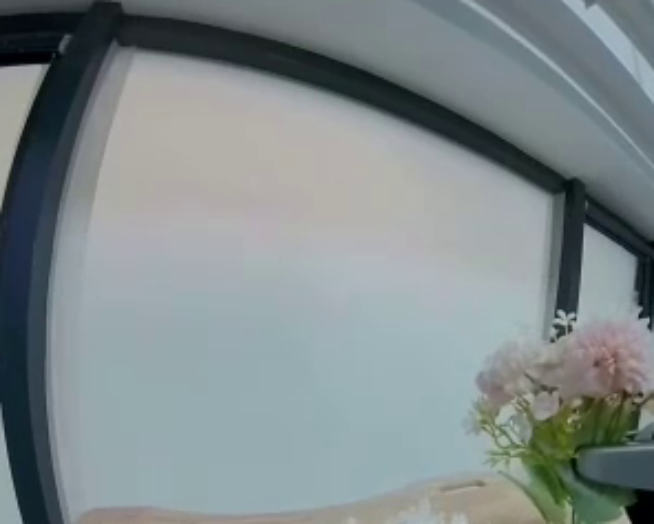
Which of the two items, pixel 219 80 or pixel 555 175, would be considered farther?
pixel 555 175

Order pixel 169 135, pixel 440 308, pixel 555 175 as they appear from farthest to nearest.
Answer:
pixel 555 175
pixel 440 308
pixel 169 135

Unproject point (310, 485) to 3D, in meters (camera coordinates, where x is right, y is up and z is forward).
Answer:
(-0.078, -0.619, 0.820)

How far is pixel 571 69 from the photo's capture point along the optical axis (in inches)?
35.30

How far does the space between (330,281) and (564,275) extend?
37.39 inches

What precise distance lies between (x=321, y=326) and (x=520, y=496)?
651 mm

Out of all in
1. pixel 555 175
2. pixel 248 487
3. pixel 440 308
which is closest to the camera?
pixel 248 487

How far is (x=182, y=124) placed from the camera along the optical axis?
89.6 centimetres

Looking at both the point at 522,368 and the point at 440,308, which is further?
the point at 440,308

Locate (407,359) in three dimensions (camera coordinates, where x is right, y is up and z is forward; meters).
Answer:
(0.239, -0.290, 0.960)

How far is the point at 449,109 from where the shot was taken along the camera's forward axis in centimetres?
105.1

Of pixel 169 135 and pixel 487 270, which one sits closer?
pixel 169 135

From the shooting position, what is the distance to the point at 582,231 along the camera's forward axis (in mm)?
1165

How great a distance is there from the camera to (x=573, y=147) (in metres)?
1.002

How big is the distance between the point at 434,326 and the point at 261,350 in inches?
20.71

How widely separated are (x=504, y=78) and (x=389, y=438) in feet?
3.656

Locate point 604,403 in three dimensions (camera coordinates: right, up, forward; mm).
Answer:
(178, -84, 153)

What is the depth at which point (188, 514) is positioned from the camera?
0.443 m

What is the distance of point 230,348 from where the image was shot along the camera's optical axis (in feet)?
2.749

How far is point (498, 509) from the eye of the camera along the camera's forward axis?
435 millimetres

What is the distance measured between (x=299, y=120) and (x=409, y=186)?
376 mm

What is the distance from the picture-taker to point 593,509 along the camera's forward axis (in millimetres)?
132

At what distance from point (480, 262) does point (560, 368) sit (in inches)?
39.23
